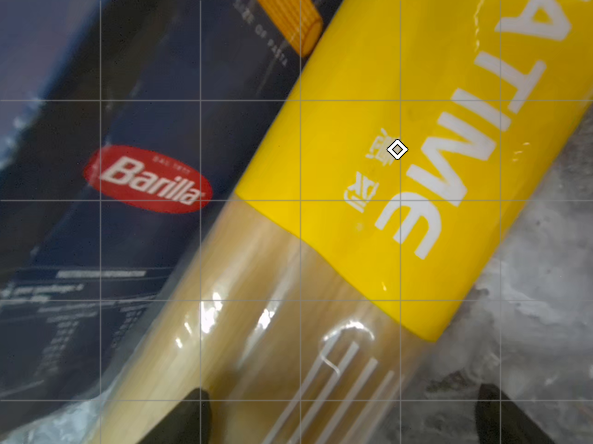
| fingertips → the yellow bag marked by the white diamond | 7 centimetres |
